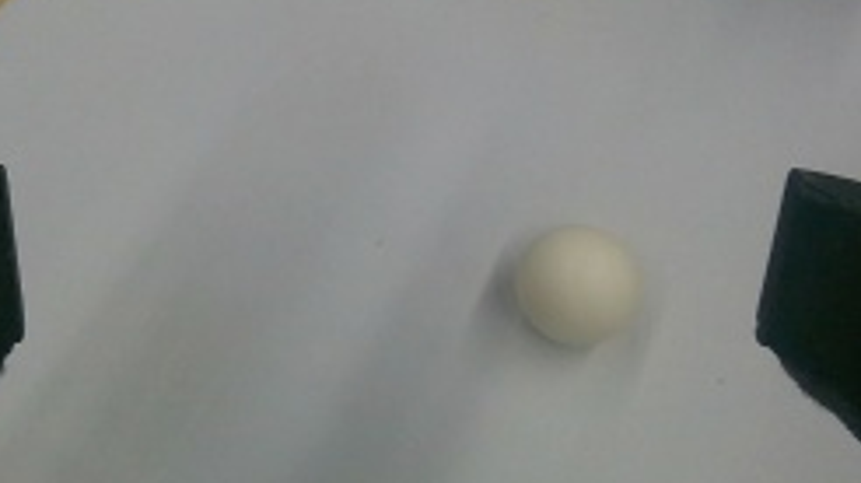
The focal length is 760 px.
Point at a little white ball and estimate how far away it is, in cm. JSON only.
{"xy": [575, 288], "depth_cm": 24.0}
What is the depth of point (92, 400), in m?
0.28
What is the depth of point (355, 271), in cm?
29.4
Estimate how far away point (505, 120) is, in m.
0.32
